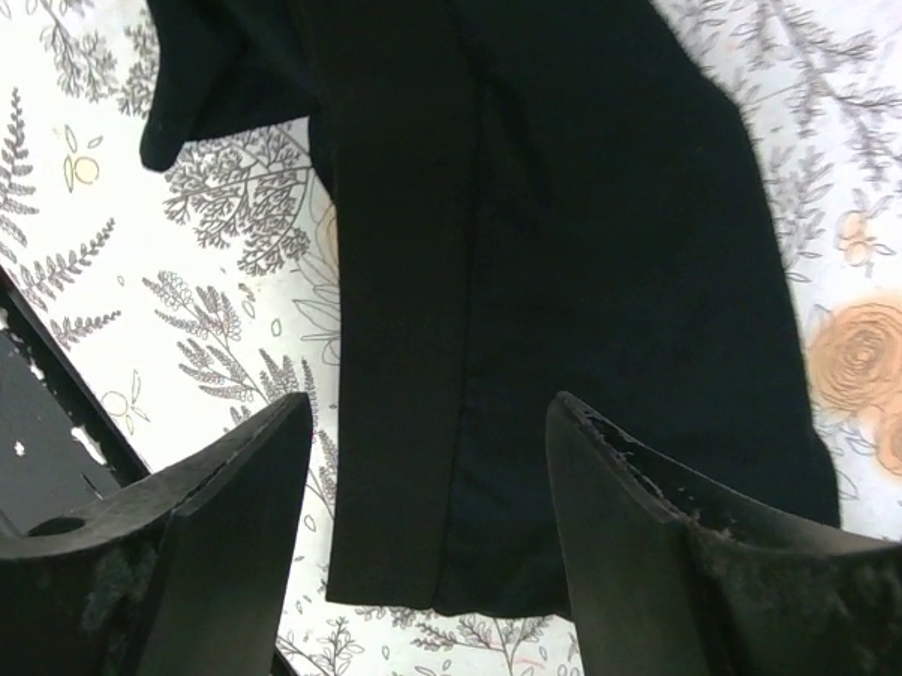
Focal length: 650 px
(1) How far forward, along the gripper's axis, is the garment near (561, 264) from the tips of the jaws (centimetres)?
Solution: Around 6.3 cm to go.
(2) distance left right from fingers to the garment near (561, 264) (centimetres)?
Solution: Looks like 4.2 cm to the right.
